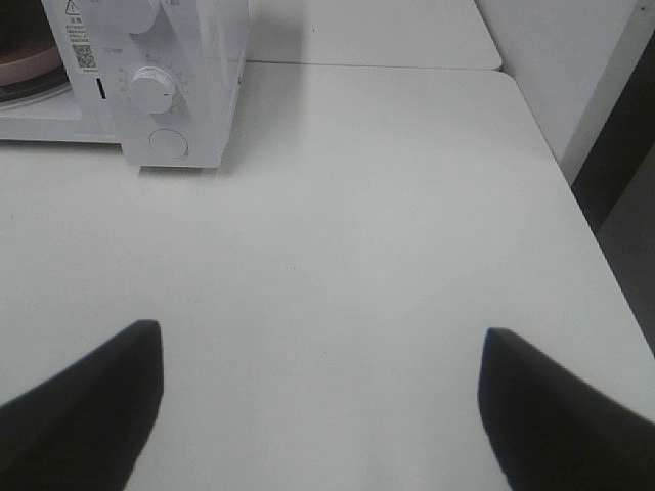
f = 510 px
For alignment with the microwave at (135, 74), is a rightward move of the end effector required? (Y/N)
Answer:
N.
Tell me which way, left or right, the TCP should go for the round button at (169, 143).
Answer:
Left.
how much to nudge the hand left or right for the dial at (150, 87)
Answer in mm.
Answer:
Left 142 mm.
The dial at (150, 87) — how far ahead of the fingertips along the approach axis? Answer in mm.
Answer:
349 mm.
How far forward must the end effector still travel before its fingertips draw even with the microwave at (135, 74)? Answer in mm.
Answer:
358 mm.
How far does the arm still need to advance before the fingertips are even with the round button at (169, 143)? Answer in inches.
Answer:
15.4 in.
